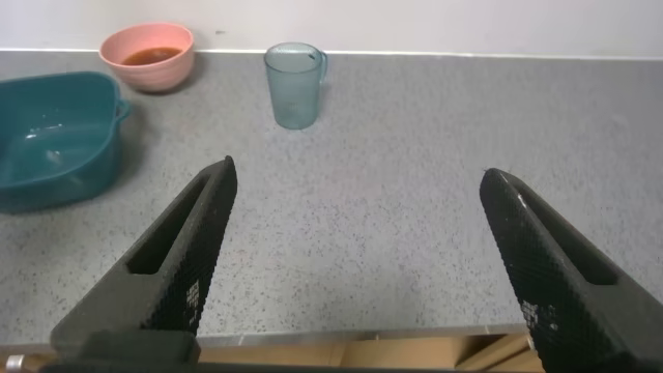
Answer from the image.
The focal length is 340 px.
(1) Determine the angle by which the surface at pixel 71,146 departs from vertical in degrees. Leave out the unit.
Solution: 84
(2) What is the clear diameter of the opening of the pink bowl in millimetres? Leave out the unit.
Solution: 138
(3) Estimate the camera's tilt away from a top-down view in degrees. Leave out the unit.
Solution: 39
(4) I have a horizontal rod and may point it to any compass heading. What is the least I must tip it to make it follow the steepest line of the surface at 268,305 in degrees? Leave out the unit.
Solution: 0
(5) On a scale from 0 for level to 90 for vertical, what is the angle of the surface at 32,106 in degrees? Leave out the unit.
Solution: 71
